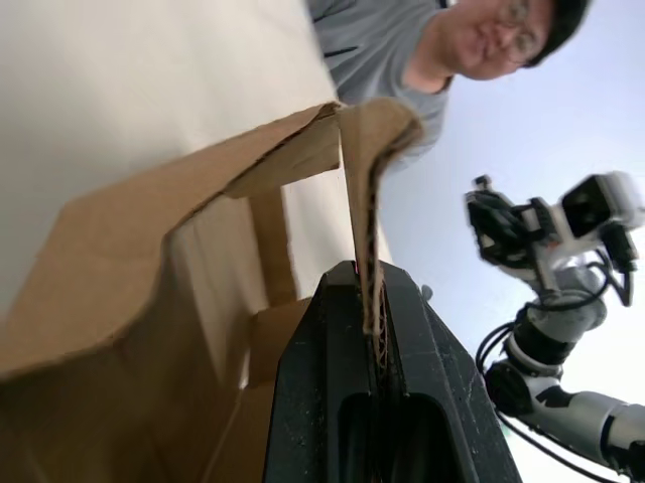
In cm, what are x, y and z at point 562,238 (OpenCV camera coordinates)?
(18.9, -0.1, 31.2)

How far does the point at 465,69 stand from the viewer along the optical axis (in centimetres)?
84.6

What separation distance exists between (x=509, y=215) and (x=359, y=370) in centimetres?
30.1

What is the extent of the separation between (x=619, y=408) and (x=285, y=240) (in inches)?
16.00

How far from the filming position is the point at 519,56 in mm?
801

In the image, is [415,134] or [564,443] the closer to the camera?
[415,134]

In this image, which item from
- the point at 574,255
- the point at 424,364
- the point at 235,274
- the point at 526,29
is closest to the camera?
the point at 424,364

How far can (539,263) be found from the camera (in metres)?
0.314

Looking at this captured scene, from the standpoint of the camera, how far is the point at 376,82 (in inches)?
34.71

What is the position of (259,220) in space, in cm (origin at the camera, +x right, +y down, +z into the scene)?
(-3.0, -0.9, 18.7)

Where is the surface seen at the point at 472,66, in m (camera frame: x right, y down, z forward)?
(0.315, -0.367, 0.838)

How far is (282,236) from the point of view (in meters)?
0.196

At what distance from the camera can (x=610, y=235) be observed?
293 millimetres

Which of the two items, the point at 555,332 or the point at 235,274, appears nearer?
the point at 235,274

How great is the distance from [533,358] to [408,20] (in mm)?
746

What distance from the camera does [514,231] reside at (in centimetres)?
31.7

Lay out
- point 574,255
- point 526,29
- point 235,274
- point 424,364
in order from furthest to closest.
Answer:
point 526,29 > point 574,255 > point 235,274 > point 424,364

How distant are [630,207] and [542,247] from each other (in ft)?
0.205

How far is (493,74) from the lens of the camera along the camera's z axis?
839 mm

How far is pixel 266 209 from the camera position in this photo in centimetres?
18.8

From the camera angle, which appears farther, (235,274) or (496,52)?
(496,52)

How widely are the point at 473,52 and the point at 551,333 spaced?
2.102ft
